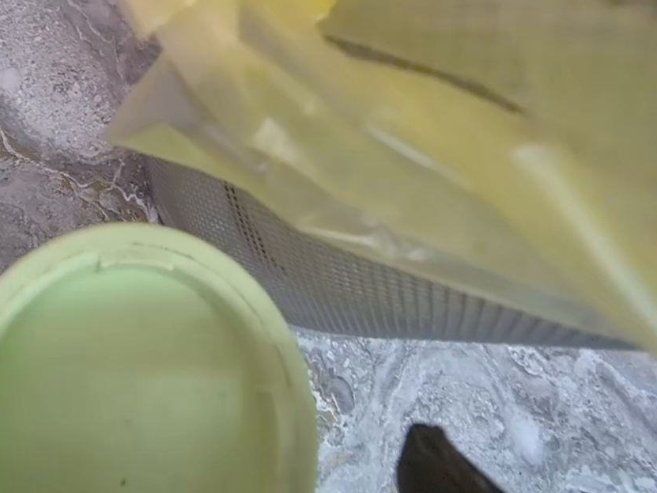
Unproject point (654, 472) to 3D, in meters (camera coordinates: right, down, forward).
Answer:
(0.144, 0.095, 0.338)

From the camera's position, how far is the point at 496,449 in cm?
30.4

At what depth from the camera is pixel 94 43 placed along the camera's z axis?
253mm

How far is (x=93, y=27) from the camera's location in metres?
0.254

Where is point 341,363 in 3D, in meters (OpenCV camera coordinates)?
(0.002, 0.050, 0.278)

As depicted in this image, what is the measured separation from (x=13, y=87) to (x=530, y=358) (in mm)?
291

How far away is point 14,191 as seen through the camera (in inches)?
8.77

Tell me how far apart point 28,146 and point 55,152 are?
14mm

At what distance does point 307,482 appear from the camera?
0.110 m

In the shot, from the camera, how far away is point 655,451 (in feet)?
1.118

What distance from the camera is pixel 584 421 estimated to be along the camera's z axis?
32.8 cm

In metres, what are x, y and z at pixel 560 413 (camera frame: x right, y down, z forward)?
(0.103, 0.071, 0.323)

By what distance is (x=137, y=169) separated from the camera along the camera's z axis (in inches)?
9.89

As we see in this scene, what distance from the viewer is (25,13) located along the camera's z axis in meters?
0.239
